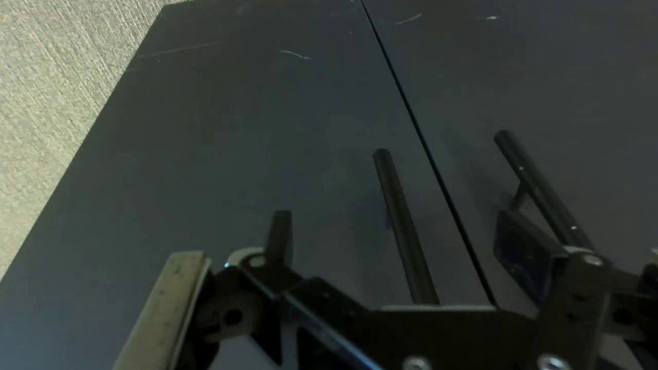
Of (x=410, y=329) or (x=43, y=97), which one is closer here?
(x=410, y=329)

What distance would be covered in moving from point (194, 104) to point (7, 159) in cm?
87.0

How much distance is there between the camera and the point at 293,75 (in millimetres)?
430

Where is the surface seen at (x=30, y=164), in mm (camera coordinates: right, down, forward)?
(-775, -56, 974)

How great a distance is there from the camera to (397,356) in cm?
7.2

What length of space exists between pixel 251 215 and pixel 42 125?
0.896 meters

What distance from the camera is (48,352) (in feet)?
0.722

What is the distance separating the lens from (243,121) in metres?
0.374

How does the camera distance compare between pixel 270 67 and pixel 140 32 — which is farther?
pixel 140 32

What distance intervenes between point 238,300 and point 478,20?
491 millimetres

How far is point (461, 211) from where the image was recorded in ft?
0.848

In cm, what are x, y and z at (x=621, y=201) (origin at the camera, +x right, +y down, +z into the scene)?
(19.1, 1.0, 24.7)

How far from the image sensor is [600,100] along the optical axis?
1.074ft

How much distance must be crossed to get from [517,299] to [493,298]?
1.3cm

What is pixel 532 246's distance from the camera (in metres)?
0.129

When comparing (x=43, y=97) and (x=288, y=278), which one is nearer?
(x=288, y=278)

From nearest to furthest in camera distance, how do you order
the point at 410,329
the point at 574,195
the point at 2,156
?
the point at 410,329 < the point at 574,195 < the point at 2,156

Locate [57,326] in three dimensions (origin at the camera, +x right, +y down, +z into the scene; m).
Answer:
(-0.168, 0.086, 0.232)

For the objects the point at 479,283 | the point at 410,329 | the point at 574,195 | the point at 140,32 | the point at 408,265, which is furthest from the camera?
the point at 140,32

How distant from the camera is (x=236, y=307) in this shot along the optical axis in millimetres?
107

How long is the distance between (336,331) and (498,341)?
0.115 ft

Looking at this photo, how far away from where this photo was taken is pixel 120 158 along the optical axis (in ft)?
1.152

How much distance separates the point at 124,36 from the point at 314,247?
0.753 meters
